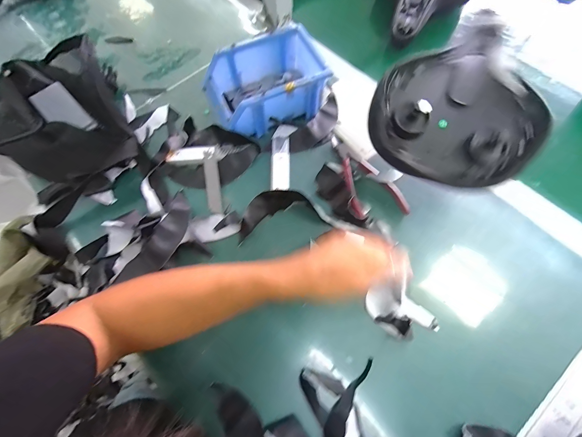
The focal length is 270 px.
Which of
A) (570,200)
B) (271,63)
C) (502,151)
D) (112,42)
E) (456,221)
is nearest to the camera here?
(502,151)

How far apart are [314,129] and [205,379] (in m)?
0.371

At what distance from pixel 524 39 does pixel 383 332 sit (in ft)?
3.805

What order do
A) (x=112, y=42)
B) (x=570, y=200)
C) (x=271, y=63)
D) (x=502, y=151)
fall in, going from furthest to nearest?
1. (x=570, y=200)
2. (x=112, y=42)
3. (x=271, y=63)
4. (x=502, y=151)

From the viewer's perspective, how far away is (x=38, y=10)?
590mm

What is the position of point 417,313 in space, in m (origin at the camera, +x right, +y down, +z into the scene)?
(0.154, 0.116, 0.328)

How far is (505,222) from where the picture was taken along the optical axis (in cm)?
37.5

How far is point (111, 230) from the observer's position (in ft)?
1.155

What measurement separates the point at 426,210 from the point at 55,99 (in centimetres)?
61.7

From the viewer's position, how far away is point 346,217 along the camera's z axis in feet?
1.159

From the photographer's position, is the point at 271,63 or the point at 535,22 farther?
the point at 535,22

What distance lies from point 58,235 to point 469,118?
56.5 cm

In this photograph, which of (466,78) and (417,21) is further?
(417,21)

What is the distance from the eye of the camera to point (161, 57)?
20.30 inches

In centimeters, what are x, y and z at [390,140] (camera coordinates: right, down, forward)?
(12.2, -9.6, 32.8)

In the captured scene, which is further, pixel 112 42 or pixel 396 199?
pixel 112 42

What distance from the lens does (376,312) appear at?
0.333 meters

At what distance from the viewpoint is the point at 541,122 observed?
29.1 cm

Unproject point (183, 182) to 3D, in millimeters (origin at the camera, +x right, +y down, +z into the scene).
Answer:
(-162, -55, 397)

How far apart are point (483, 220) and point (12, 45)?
0.951 m

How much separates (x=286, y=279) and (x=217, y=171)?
22.3cm

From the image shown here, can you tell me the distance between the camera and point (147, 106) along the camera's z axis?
458mm

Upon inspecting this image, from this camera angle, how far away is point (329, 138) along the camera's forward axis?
16.62 inches
